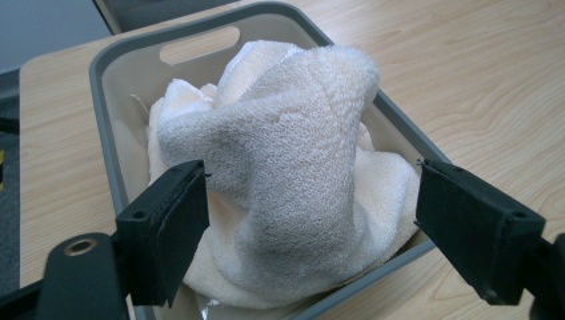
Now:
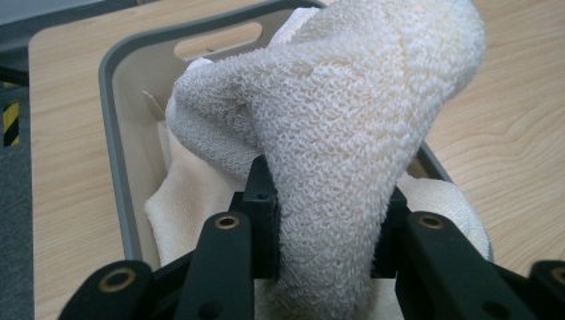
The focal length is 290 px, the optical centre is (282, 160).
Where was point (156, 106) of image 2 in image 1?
[144, 109]
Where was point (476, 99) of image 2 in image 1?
[441, 85]
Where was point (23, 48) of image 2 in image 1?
[11, 98]
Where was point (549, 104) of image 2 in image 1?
[507, 85]
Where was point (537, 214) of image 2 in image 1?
[512, 177]
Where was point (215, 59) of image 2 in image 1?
[198, 62]
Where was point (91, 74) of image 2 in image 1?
[80, 91]
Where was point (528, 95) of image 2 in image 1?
[487, 79]
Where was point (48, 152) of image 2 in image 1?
[38, 162]
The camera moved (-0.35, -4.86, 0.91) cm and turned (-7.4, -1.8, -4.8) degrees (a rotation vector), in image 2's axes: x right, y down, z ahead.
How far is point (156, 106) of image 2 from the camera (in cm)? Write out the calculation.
In image 1: (144, 109)
Lens distortion: small
With the camera's turn undone = (144, 109) rotated by (7.4, 1.8, 4.8) degrees = (157, 59)
Shift in y = 59 − 106 = -47 px
Pixels from centre = 59 − 160 = -101 px
Depth = (focal length × move down − pixels from centre × move ahead) ÷ shift = (290 × (-4.86) − (-101) × 0.91) ÷ (-47) = (-1409.4 − (-91.91)) ÷ (-47) = -1317.49 ÷ (-47) = 28.0 cm
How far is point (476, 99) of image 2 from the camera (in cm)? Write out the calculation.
In image 1: (441, 85)
Lens distortion: small
With the camera's turn undone = (441, 85) rotated by (7.4, 1.8, 4.8) degrees = (468, 57)
Shift in y = 57 − 99 = -42 px
Pixels from centre = 57 − 160 = -103 px
Depth = (focal length × move down − pixels from centre × move ahead) ÷ shift = (290 × (-4.86) − (-103) × 0.91) ÷ (-42) = (-1409.4 − (-93.73)) ÷ (-42) = -1315.67 ÷ (-42) = 31.3 cm
